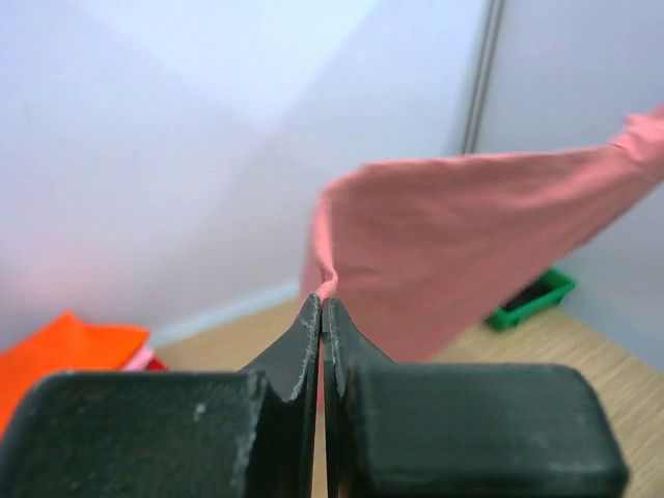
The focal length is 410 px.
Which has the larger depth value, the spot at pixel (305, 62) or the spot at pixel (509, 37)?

The spot at pixel (509, 37)

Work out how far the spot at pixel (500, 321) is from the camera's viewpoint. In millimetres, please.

855 mm

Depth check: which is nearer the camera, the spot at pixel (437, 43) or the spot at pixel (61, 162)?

The spot at pixel (61, 162)

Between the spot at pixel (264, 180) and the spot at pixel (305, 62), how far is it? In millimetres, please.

235 mm

